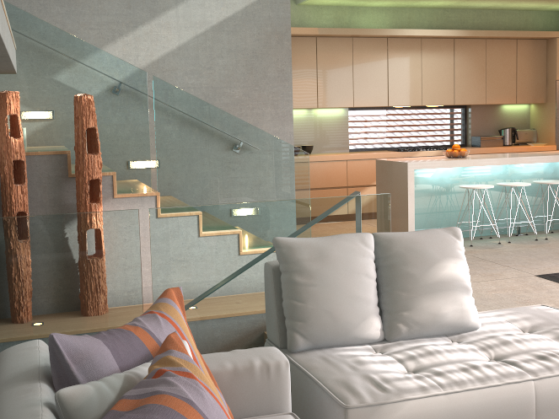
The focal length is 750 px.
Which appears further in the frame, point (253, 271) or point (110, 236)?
point (253, 271)

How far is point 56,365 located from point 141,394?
40cm

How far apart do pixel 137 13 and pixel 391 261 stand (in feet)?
14.7

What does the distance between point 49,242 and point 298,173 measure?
9.60 ft

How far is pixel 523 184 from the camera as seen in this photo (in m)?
8.20

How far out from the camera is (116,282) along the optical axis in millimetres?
3709

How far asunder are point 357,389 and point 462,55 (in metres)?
8.65

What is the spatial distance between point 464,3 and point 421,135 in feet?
6.52

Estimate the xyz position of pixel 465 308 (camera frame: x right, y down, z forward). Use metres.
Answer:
(0.86, 0.46, 3.45)

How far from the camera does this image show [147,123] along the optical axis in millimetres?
5768

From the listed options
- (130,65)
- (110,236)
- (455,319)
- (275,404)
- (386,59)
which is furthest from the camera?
(386,59)

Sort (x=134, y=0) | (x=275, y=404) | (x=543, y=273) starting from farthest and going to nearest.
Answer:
(x=134, y=0) > (x=543, y=273) > (x=275, y=404)

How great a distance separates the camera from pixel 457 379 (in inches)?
111

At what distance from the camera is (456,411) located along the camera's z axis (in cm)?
275

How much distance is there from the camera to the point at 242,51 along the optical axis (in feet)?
23.9

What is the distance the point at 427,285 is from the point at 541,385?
2.34 ft

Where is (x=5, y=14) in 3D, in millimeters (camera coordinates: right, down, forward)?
(-1334, -949, 3622)

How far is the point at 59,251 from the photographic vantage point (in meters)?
3.61

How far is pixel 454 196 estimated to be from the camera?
27.5 ft

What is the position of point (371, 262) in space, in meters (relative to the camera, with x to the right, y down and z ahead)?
(0.42, 0.24, 3.39)

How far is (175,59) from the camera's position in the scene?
7094 mm

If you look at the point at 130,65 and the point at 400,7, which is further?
the point at 400,7

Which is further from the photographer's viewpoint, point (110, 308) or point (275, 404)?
point (110, 308)
